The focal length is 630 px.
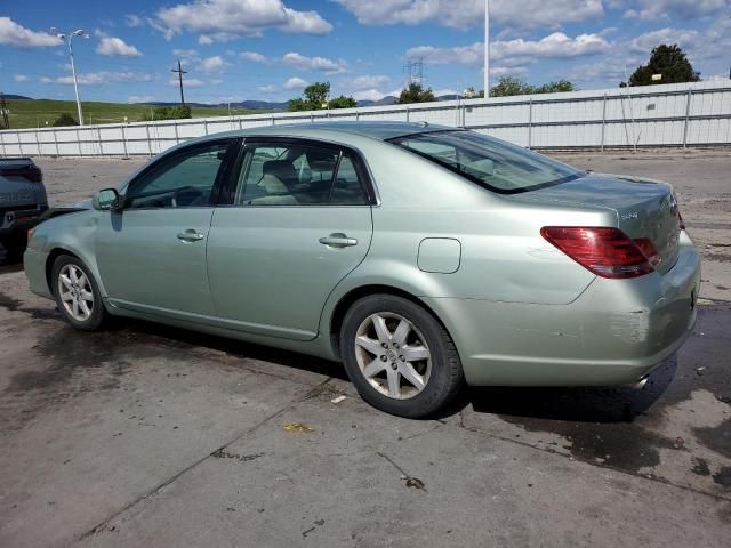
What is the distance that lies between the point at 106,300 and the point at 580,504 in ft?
12.4

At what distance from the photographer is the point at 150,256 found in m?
4.42

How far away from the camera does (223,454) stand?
3.17 meters

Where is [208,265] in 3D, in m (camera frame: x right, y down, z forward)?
(-1.02, -0.06, 4.07)

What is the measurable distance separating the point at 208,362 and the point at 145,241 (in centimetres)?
97

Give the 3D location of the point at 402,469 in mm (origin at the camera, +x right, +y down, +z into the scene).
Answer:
(175, 923, 2959)

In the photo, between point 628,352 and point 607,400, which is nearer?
point 628,352

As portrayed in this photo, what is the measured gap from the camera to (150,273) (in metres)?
4.46

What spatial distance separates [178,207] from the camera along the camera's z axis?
4.34 m

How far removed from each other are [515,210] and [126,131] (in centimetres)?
4015

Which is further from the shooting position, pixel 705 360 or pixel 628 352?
pixel 705 360

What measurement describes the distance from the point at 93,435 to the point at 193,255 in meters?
1.28

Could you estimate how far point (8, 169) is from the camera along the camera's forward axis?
8195 millimetres

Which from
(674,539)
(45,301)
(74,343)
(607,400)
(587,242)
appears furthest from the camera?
(45,301)

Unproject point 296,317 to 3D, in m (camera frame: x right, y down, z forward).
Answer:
(-0.41, 0.26, 3.76)

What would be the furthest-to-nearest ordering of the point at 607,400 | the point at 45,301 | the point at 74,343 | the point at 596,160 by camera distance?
the point at 596,160
the point at 45,301
the point at 74,343
the point at 607,400

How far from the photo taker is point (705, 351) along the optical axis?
429 cm

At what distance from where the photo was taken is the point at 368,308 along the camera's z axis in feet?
11.3

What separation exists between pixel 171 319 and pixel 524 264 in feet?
8.76

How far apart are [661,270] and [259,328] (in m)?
2.32

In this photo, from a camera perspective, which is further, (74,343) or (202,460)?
(74,343)

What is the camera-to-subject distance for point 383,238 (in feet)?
10.9

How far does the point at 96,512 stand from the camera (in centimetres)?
274
